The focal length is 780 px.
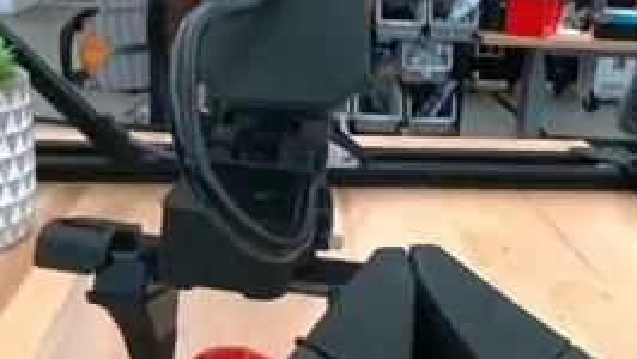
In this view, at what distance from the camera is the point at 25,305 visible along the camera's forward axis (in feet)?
1.739

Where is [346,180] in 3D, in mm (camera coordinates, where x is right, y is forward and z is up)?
(28, 780, 0)

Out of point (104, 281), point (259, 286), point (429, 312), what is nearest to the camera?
point (429, 312)

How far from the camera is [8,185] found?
1.964 ft

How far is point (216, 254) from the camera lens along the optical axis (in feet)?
0.953

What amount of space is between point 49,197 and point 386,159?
1.122 ft

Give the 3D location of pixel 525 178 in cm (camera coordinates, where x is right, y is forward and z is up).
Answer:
(21.3, 79.6, 0.2)

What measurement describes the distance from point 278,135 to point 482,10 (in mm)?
2323

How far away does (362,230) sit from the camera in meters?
0.673

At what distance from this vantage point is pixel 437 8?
2372 millimetres

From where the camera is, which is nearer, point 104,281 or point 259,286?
point 259,286

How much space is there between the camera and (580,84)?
187.27 inches

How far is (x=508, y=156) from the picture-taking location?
0.849 m

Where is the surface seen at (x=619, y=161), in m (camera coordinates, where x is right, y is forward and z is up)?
(0.321, 0.823, 0.020)

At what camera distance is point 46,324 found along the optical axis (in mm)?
507

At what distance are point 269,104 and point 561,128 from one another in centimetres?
380.8

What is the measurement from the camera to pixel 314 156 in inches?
12.50

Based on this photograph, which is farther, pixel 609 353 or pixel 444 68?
pixel 444 68

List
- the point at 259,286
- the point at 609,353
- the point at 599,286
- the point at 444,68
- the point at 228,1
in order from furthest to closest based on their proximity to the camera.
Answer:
the point at 444,68 > the point at 599,286 > the point at 609,353 > the point at 259,286 > the point at 228,1

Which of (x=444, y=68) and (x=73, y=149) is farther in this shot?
(x=444, y=68)

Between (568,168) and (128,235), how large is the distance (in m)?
0.577

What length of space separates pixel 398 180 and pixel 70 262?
48.3 centimetres
